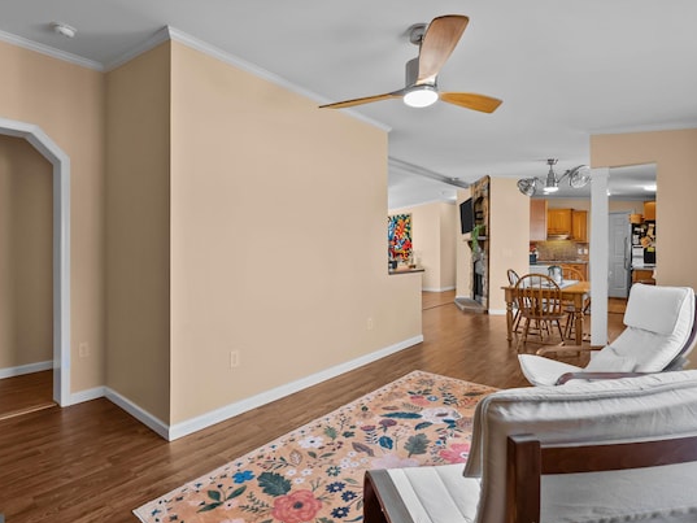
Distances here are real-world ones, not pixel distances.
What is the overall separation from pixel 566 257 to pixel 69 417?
1003 centimetres

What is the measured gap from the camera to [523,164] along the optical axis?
6.67 meters

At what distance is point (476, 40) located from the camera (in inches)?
108

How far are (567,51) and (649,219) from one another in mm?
7985

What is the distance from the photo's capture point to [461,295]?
953 cm

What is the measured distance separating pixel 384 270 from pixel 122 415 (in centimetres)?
285

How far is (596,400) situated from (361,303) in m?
3.48

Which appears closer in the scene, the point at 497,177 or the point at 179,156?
the point at 179,156

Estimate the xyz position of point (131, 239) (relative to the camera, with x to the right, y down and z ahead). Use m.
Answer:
(-1.57, -0.16, 2.93)

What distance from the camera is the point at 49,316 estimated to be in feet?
13.0

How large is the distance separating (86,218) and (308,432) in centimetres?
231

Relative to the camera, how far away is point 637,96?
3782 mm

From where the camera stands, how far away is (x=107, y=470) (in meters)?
2.20

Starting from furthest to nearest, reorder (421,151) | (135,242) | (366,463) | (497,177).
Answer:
(497,177), (421,151), (135,242), (366,463)

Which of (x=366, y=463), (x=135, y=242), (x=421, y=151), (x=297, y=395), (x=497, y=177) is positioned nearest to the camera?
(x=366, y=463)

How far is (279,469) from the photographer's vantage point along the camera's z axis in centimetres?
225

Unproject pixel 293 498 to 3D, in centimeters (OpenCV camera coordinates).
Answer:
(-27, 115, 199)

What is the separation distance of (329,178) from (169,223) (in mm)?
1683

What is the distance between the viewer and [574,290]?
5153mm

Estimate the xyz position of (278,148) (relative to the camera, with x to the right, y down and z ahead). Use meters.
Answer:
(-0.57, -0.91, 3.34)

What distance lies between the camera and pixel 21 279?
3785 millimetres

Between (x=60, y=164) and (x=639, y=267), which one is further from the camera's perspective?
(x=639, y=267)
